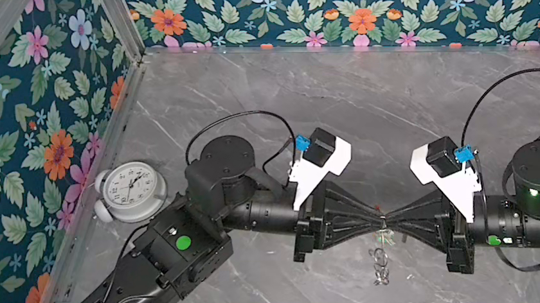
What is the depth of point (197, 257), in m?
0.496
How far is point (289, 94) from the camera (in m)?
1.143
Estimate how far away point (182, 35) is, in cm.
123.4
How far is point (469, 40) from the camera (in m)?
1.248
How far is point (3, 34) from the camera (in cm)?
74.2
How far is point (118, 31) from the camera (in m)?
1.187
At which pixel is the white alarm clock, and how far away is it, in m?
(129, 191), 0.928 m
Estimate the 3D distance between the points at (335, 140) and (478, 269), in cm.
51.6
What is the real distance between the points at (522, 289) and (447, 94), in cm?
46.4
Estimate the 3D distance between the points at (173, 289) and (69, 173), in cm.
63.7
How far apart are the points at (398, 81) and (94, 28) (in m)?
0.726
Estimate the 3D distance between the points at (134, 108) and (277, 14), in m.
0.416
